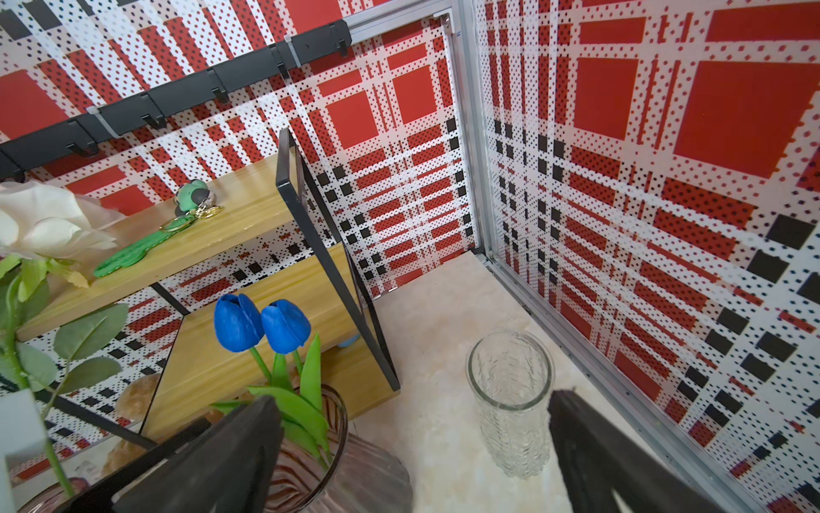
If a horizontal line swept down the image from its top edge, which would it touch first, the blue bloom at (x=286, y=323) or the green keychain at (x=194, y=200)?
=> The green keychain
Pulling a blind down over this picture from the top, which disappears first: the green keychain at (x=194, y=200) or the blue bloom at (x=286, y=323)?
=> The green keychain
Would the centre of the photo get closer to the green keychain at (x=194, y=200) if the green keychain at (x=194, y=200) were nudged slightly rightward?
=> Yes
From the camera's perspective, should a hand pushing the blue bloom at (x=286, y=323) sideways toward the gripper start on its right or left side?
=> Left
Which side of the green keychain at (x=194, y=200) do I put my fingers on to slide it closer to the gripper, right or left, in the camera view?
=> Left
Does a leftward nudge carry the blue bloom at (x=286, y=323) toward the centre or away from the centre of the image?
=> Away from the centre
